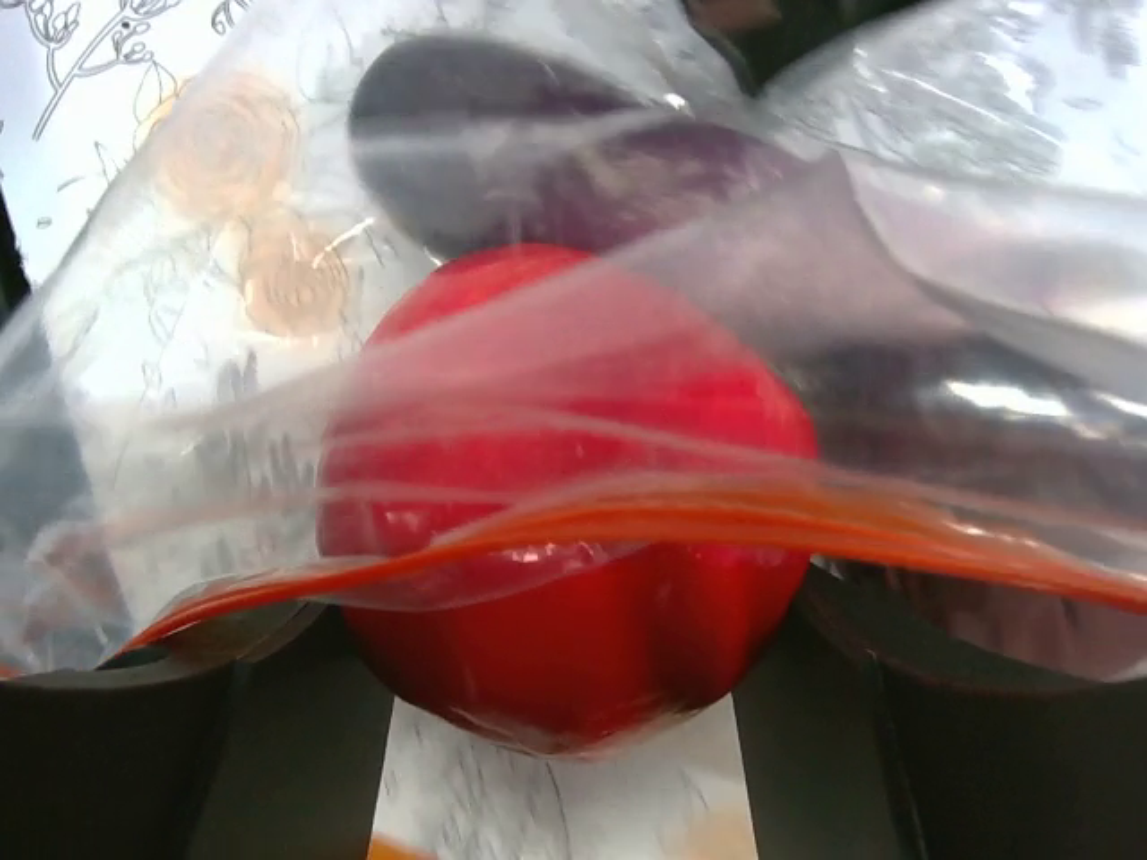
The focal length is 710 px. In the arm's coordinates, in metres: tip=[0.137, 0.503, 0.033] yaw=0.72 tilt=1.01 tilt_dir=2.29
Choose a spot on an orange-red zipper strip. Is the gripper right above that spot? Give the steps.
Orange-red zipper strip: pixel (719, 520)
Spot straight below the gripper: (567, 528)
Offset right in the image ≈ 0.021 m
Offset up in the image ≈ 0.001 m
Image right, in the arm's axes = (cos(yaw), sin(yaw)) = (cos(0.72), sin(0.72)) = (0.752, 0.659)
Image up, in the arm's axes = (-sin(yaw), cos(yaw)) = (-0.659, 0.752)
Move = offset right · image right + offset up · image up = 0.021 · (0.752, 0.659) + 0.001 · (-0.659, 0.752) = (0.015, 0.015) m
Goal = tip + move = (0.137, 0.503) + (0.015, 0.015) = (0.152, 0.518) m
Length of the move = √(0.015² + 0.015²) = 0.021 m
Lined up (within 0.02 m)? 0.021 ≥ 0.02, so no
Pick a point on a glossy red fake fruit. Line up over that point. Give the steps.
Glossy red fake fruit: pixel (560, 645)
Spot straight below the gripper: (567, 528)
Offset right in the image ≈ 0.000 m
Offset up in the image ≈ -0.015 m
Image right, in the arm's axes = (cos(yaw), sin(yaw)) = (cos(0.72), sin(0.72)) = (0.752, 0.659)
Image up, in the arm's axes = (-sin(yaw), cos(yaw)) = (-0.659, 0.752)
Move = offset right · image right + offset up · image up = 0.000 · (0.752, 0.659) + (-0.015) · (-0.659, 0.752) = (0.010, -0.011) m
Goal = tip + move = (0.137, 0.503) + (0.010, -0.011) = (0.147, 0.492) m
Length of the move = √(0.010² + (-0.011)²) = 0.015 m
Lined up already (within 0.02 m)? 0.015 < 0.02, so yes
